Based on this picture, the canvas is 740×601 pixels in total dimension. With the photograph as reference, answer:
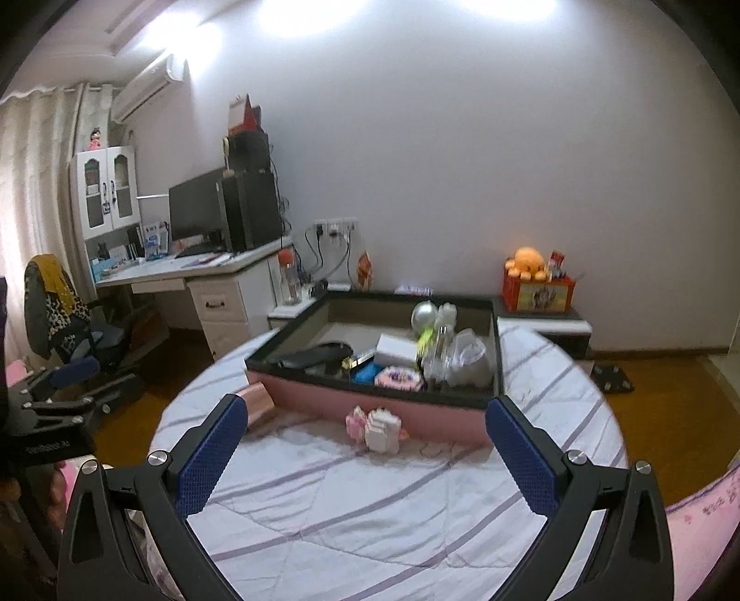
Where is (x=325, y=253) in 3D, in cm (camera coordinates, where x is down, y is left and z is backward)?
(-33.0, 20.2, -145.8)

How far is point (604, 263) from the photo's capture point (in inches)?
43.33

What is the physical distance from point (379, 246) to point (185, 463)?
1.39 m

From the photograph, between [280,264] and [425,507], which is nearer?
[425,507]

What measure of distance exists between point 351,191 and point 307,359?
1196 mm

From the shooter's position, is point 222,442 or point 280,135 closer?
point 222,442

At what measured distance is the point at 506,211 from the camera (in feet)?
3.80

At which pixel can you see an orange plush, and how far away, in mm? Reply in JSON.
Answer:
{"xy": [527, 261], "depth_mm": 1055}

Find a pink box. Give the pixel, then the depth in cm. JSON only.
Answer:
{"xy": [365, 403], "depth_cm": 25.5}

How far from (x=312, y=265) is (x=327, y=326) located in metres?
1.09

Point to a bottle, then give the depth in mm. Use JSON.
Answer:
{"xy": [289, 275], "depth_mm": 1263}

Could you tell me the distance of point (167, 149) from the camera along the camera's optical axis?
4.521 feet

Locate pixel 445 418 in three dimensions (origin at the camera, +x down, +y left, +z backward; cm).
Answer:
(9.0, -7.1, -23.5)

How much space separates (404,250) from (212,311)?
94.8 cm

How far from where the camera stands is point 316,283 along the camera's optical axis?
4.760 feet

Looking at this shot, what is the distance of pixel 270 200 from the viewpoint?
1276 millimetres

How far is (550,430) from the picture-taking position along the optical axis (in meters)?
0.23

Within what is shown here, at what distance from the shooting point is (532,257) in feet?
3.43

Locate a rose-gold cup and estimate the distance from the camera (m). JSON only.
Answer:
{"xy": [258, 407], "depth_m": 0.263}

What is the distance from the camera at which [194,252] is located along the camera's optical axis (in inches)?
55.63

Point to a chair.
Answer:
[60,315]

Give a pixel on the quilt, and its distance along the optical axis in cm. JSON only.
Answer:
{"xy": [370, 509], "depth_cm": 18.8}

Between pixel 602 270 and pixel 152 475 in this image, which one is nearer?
pixel 152 475
